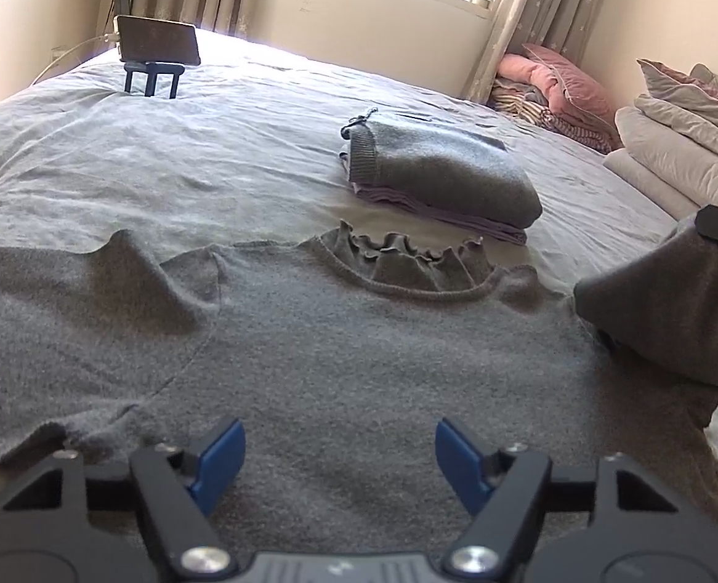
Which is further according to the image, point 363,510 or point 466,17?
point 466,17

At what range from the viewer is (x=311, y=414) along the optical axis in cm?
19.4

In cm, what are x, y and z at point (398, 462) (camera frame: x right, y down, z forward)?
(1.7, 7.2, 18.5)

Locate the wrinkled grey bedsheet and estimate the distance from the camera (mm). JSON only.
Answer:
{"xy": [100, 155], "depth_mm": 340}

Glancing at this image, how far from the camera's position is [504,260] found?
40.5 centimetres

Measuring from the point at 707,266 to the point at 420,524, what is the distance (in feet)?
0.72

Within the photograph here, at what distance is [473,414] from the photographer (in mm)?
222

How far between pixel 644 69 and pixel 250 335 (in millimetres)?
1654

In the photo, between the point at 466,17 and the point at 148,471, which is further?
the point at 466,17

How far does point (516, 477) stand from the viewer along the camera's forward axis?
3.37 inches

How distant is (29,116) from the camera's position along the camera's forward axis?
0.39 metres

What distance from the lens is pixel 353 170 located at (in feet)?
1.31

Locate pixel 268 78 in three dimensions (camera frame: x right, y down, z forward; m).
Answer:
(-0.175, -0.429, 0.841)

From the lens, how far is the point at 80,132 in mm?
370

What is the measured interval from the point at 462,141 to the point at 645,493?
1.458 ft

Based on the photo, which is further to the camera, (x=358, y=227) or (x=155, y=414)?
(x=358, y=227)

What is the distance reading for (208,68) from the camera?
2.699ft

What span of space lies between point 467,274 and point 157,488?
0.28 meters
